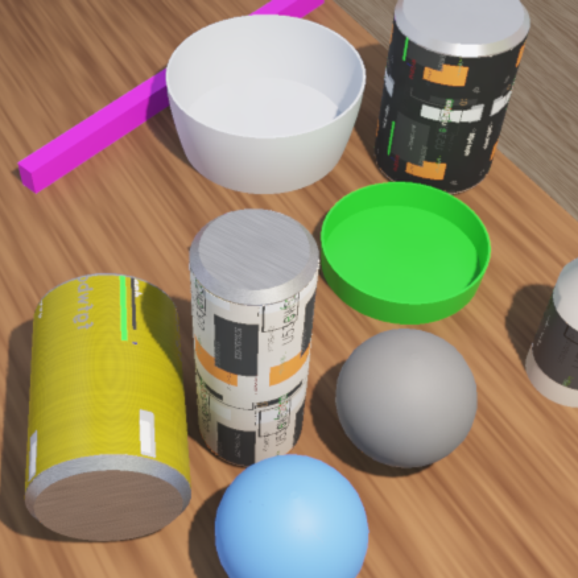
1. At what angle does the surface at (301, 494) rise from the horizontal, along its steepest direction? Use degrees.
7 degrees.
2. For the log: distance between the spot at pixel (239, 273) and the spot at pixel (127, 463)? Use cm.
9 centimetres.
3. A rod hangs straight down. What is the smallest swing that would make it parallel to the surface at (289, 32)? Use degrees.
5 degrees.
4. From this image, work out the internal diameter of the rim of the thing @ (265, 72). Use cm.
12 centimetres.
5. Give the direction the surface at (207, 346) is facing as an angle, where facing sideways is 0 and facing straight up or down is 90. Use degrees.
0 degrees.
